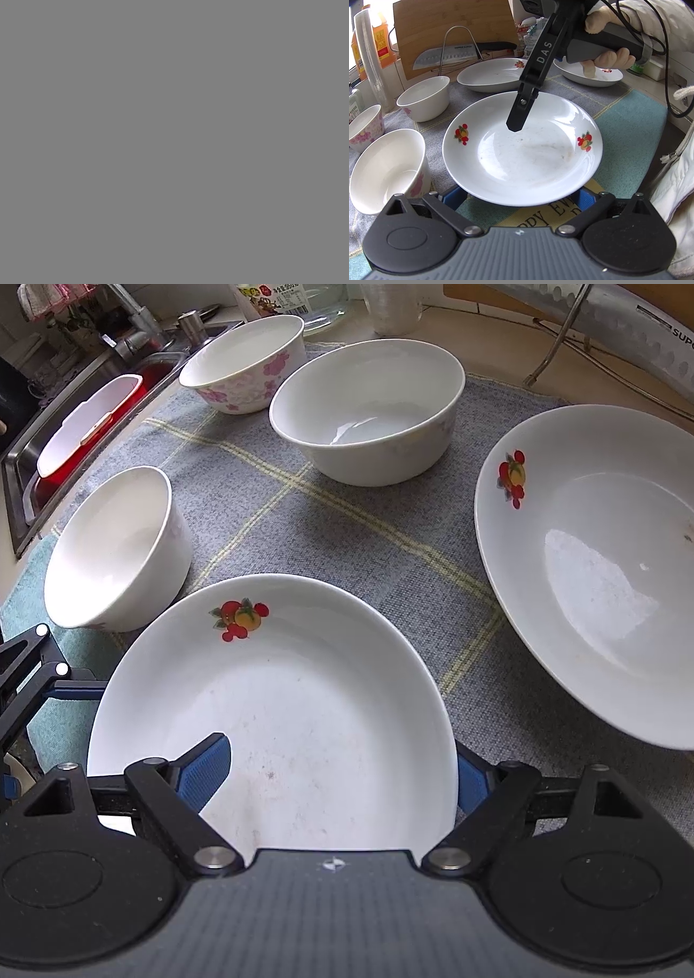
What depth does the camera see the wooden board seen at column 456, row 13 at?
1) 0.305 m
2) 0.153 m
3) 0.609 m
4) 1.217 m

1

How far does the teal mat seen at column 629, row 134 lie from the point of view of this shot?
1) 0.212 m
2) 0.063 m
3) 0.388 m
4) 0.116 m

1

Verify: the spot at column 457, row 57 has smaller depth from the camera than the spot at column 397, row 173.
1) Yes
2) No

2

